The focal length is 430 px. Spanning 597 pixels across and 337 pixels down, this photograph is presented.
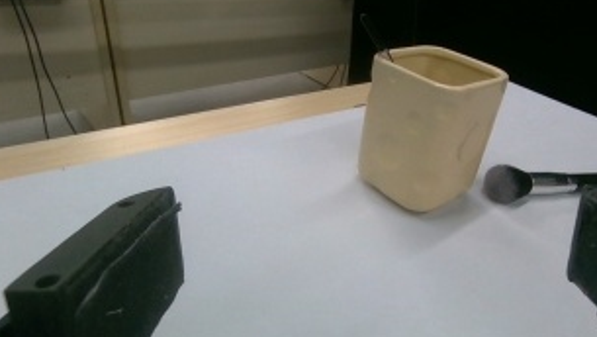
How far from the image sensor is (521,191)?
1.129ft

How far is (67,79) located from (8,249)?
3.949ft

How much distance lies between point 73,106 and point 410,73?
1334mm

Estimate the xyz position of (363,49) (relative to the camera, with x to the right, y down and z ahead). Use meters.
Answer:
(0.231, -0.418, 1.495)

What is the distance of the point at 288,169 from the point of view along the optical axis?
37.6cm

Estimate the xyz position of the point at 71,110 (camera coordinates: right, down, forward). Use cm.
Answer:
(-69.9, -17.8, 137.3)

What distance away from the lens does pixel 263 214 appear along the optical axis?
0.319m

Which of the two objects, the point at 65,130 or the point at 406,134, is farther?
the point at 65,130

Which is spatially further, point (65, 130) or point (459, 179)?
point (65, 130)

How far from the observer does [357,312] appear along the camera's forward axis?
0.247 meters

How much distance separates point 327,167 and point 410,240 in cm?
10.9

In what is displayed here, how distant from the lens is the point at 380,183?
340 millimetres

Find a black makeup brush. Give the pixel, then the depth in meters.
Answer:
(551,181), 0.356 meters

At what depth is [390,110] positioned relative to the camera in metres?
0.307

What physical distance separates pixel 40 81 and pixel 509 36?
132.7cm

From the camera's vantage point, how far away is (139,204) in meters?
0.085

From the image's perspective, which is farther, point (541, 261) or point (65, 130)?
point (65, 130)

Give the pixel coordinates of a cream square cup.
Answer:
[429, 122]

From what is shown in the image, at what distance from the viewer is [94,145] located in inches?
16.73
